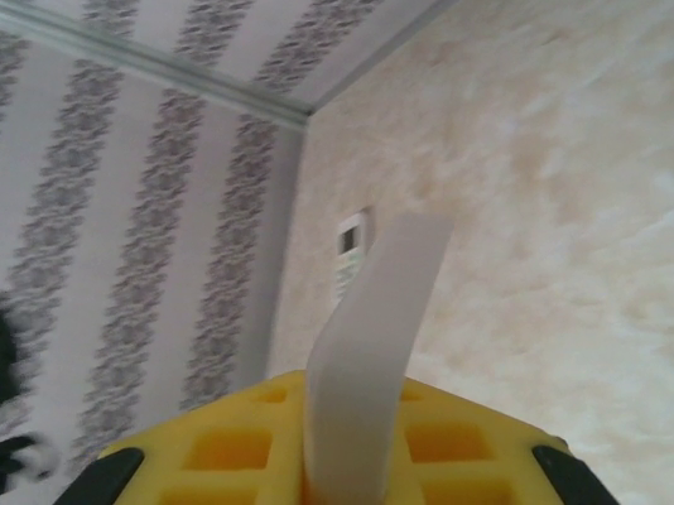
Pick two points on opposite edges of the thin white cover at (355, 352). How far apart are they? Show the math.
Real span: about 1.1 cm
Edges: (315, 342), (406, 365)
Apparent span = sqrt((406 - 315)^2 + (365 - 342)^2) = 94 px
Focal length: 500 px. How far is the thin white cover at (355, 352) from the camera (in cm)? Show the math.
Depth = focal length * real span / apparent span = 500 * 1.1 / 94 = 5.9 cm
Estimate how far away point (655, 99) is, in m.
0.301
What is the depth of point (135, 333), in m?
0.732
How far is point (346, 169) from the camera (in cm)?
67.5
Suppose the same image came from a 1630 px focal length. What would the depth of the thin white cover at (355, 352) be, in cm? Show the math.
Depth = focal length * real span / apparent span = 1630 * 1.1 / 94 = 19.1 cm
